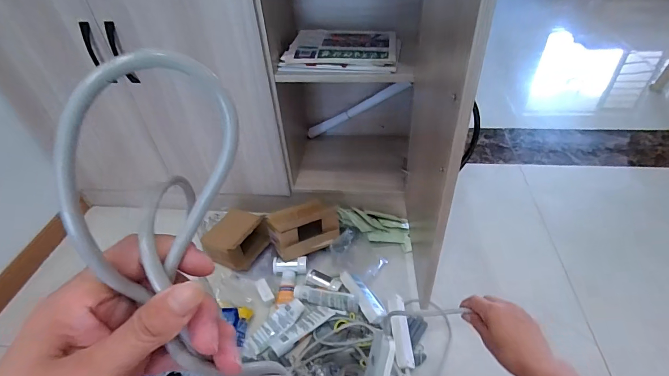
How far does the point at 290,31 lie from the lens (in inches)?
42.14

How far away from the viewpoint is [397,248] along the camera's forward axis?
108.9 centimetres

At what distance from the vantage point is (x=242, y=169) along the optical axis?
42.65 inches

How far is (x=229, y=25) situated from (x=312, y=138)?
0.615 meters

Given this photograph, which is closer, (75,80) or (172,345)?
(172,345)

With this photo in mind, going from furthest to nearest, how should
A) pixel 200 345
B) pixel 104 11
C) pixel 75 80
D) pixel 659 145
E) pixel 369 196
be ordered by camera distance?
pixel 659 145 > pixel 369 196 > pixel 75 80 > pixel 104 11 > pixel 200 345

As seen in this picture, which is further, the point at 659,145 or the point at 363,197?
the point at 659,145

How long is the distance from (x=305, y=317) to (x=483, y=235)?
600mm

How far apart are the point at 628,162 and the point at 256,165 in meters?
1.321

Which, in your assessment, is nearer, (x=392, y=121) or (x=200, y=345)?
(x=200, y=345)

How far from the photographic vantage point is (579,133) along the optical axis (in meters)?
1.478

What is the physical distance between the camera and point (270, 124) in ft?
3.161

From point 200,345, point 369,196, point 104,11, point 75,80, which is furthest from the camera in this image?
point 369,196

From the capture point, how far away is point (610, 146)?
4.646 feet

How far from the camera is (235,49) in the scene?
2.713ft

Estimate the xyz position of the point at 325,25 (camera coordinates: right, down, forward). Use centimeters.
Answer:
(-2.8, -51.4, 113.2)

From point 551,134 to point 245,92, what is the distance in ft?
4.148

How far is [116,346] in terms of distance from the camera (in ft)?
0.505

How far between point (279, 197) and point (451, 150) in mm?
761

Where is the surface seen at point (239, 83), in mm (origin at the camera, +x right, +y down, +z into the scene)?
(-234, -258, 884)

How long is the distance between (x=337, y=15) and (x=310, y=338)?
0.947 meters

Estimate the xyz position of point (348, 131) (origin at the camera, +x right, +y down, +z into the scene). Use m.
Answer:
(0.053, -0.214, 1.363)

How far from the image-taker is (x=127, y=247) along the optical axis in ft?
0.588
